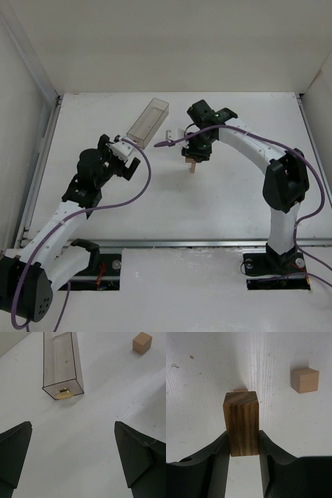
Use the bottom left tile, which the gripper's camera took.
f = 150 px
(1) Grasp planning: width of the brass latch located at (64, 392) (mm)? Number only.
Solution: 22
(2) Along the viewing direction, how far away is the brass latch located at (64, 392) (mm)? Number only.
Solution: 329
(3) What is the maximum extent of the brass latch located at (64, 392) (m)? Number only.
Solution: 0.037
